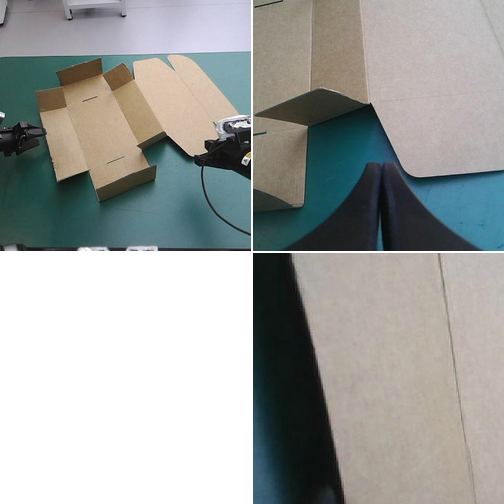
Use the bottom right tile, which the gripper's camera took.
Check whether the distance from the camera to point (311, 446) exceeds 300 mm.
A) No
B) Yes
A) No

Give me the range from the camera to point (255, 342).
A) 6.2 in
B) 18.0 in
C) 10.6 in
A) 6.2 in

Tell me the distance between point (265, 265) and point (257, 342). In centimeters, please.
2.5 cm

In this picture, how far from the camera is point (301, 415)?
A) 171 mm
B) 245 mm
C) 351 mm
A) 171 mm

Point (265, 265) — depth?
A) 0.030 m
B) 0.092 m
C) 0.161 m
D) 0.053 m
C) 0.161 m

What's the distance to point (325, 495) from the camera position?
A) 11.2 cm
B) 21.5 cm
A) 11.2 cm

